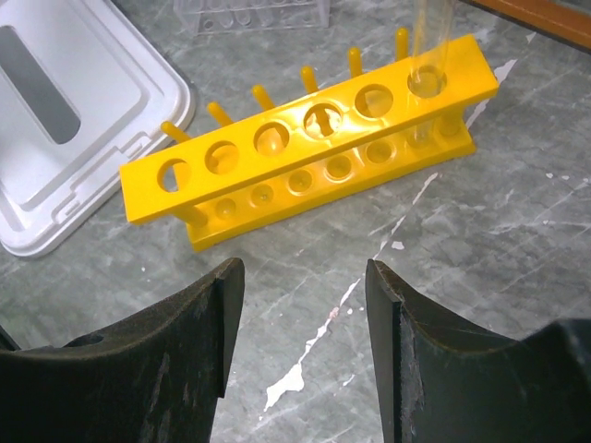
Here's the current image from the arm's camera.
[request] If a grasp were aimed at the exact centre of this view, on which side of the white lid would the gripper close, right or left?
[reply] right
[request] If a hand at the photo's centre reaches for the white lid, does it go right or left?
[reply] left
